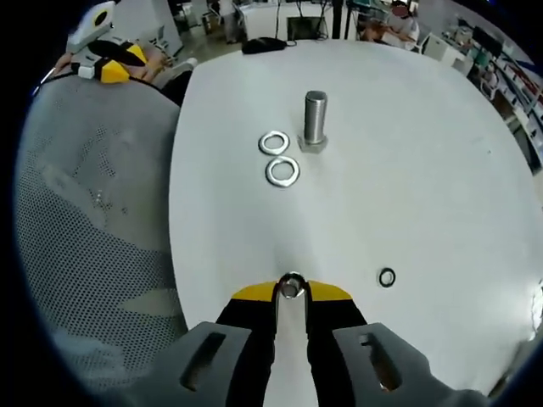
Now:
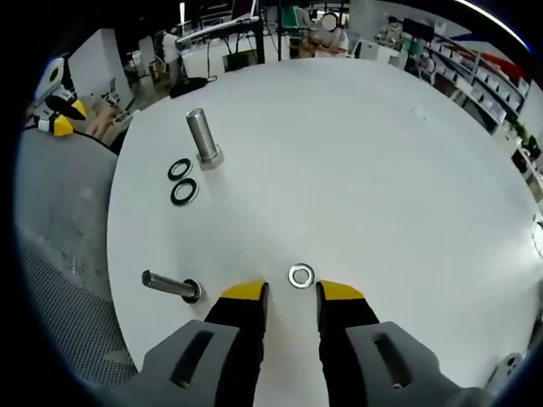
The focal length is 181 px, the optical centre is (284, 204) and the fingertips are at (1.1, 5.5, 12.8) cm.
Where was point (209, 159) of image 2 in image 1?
[314, 144]
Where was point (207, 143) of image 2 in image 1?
[317, 128]
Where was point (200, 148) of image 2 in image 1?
[307, 131]
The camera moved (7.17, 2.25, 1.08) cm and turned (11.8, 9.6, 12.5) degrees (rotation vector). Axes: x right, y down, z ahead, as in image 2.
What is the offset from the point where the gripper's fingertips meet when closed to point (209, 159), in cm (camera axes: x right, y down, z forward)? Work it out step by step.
In image 1: (314, 144)
Lens distortion: too large to triangulate
Estimated depth ≈ 18.4 cm
Right of the camera ≈ -8.3 cm
Down from the camera ≈ -5.0 cm
Offset = (right, down, depth) − fingertips = (-8.3, -5.0, 18.4) − (1.1, 5.5, 12.8) = (-9.4, -10.5, 5.6) cm
Between the fingers? no
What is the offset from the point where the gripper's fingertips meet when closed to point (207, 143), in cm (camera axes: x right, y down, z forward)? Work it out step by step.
In image 1: (317, 128)
Lens distortion: too large to triangulate
Estimated depth ≈ 17.0 cm
Right of the camera ≈ -8.1 cm
Down from the camera ≈ -6.4 cm
Offset = (right, down, depth) − fingertips = (-8.1, -6.4, 17.0) − (1.1, 5.5, 12.8) = (-9.2, -11.9, 4.2) cm
Between the fingers? no
